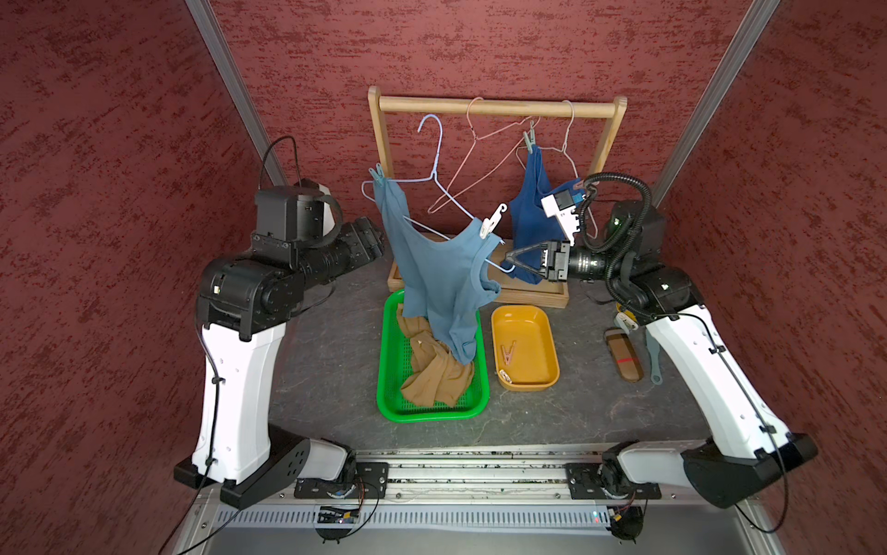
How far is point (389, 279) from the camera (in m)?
1.064
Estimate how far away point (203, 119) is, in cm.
75.0
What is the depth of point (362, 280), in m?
1.125
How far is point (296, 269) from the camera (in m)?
0.375
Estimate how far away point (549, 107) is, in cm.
70.6
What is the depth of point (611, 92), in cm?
85.4
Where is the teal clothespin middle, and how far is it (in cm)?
(531, 143), 86.6 cm
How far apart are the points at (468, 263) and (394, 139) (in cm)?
51.4
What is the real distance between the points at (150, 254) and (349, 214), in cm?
60.6
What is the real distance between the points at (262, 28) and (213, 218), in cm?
44.5
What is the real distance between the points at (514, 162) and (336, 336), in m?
0.738
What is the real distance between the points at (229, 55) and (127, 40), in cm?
24.6
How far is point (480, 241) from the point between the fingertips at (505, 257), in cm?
5.6
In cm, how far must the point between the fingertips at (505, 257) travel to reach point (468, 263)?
8.7
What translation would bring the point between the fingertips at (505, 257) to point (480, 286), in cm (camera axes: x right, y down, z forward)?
-3.6, 5.3, 10.4
